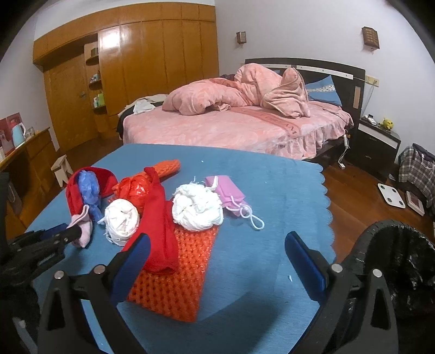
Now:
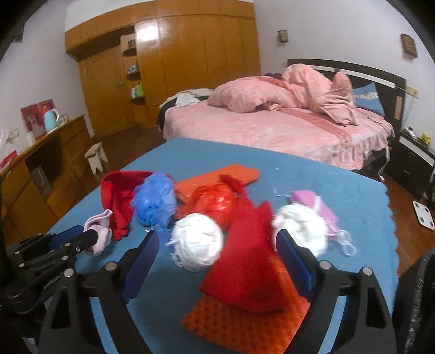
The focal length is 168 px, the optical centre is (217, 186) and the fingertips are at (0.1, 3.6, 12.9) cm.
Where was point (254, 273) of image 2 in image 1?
[154, 240]
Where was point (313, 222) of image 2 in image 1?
[200, 196]
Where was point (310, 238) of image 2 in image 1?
[200, 210]
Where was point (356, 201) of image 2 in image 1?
[280, 182]
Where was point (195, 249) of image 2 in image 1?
[114, 223]
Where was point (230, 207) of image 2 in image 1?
[144, 192]
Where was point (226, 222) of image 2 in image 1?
[142, 204]
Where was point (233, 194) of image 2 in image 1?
[149, 182]
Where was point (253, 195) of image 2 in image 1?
[174, 183]
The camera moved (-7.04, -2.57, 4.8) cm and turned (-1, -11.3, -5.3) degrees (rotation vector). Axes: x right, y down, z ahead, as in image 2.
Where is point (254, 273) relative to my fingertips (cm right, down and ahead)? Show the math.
Same point in image 1: (154, 240)
Lens distortion: too large to triangulate
Depth ≈ 13.2 cm
Right of the camera ≈ 3.3 cm
Down from the camera ≈ 7.8 cm
From the fingertips = (right, down, depth) − fingertips = (3.3, 7.8, 13.2) − (0.1, 3.6, 12.9) = (3.2, 4.2, 0.3) cm
Is that point where the fingertips would close? no
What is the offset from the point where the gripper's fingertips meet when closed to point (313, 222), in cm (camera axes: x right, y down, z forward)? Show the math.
Same point in image 1: (200, 196)
Lens distortion: too large to triangulate
Depth ≈ 13.4 cm
Right of the camera ≈ 8.8 cm
Down from the camera ≈ 3.4 cm
From the fingertips = (right, down, depth) − fingertips = (8.8, 3.4, 13.4) − (0.1, 3.6, 12.9) = (8.7, -0.2, 0.5) cm
Is that point where the fingertips would close? no
